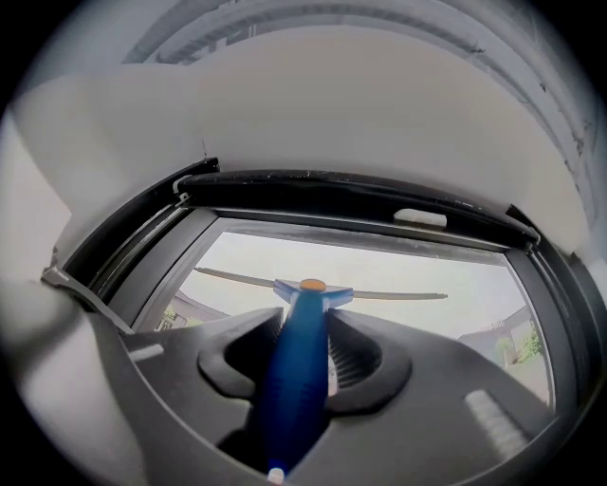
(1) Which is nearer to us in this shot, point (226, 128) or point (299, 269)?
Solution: point (299, 269)
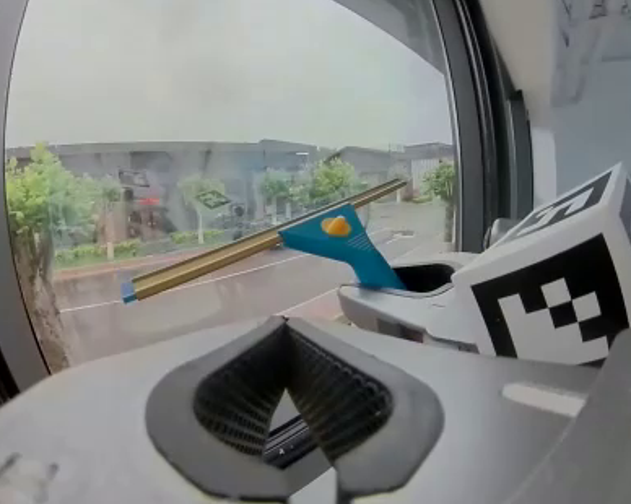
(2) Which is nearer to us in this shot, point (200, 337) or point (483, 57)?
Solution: point (200, 337)
